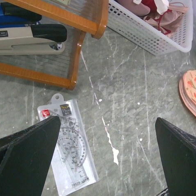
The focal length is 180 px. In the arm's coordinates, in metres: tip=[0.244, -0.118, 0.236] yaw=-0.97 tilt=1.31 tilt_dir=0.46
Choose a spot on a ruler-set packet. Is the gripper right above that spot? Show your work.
Ruler-set packet: pixel (68, 147)
Going straight down, the gripper lands at: (54, 147)
Error right in the image: about 0.028 m
Error up in the image: about 0.002 m
Image right, in the arm's axes = (cos(yaw), sin(yaw)) = (cos(-0.97), sin(-0.97)) = (0.565, -0.825)
Image up, in the arm's axes = (-sin(yaw), cos(yaw)) = (0.825, 0.565)
Move = error right * image right + error up * image up = 0.028 * (0.565, -0.825) + 0.002 * (0.825, 0.565) = (0.017, -0.022) m
Target = tip + move = (0.244, -0.118) + (0.017, -0.022) = (0.261, -0.140) m
Distance to move = sqrt(0.017^2 + (-0.022)^2) = 0.028 m
Lined up (within 0.02 m)? 0.028 >= 0.02, so no
